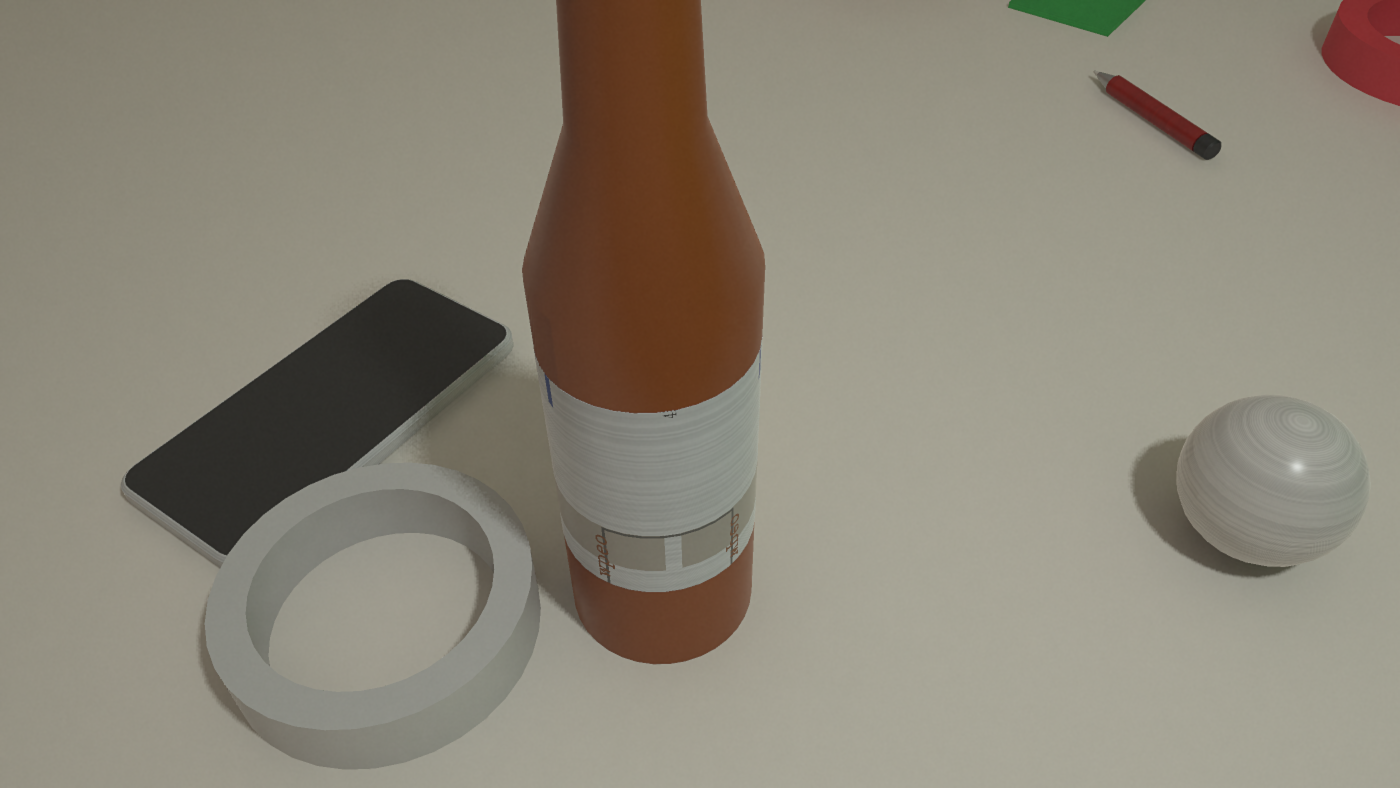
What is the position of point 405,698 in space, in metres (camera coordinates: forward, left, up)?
(0.308, 0.084, -0.087)

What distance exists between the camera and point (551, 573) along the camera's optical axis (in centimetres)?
36.7

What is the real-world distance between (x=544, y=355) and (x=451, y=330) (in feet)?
0.628

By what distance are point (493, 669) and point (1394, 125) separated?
1.771 ft

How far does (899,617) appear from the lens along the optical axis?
35.3 centimetres

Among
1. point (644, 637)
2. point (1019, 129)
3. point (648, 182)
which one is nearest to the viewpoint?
point (648, 182)

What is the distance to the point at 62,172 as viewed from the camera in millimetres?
544

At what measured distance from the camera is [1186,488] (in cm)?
35.5

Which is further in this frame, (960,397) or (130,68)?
(130,68)

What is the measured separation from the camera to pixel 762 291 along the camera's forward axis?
0.263 meters

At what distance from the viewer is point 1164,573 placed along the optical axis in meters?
0.365

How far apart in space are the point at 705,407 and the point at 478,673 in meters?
0.113

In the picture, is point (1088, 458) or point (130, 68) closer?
point (1088, 458)

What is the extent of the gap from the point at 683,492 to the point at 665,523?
0.013 m

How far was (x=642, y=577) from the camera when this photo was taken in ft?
1.012

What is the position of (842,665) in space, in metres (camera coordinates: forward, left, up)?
(0.341, -0.045, -0.086)

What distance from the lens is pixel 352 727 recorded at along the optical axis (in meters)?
0.301
